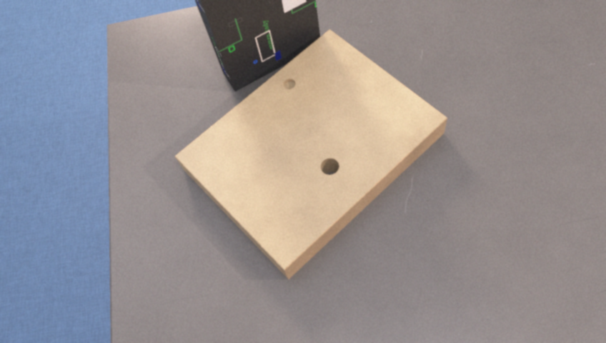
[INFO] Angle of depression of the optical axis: 63 degrees
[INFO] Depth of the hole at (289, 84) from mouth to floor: 0.4 cm
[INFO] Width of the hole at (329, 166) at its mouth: 1.3 cm
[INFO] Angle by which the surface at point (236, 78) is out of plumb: 0 degrees
